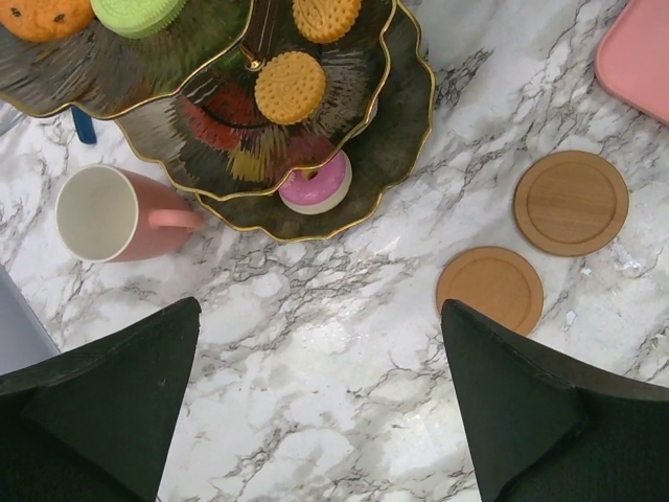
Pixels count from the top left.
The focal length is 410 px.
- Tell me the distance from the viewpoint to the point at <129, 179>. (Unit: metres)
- 0.330 metres.
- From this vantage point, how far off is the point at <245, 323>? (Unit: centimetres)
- 41.9 centimetres.
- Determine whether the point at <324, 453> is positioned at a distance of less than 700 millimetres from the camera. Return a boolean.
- True
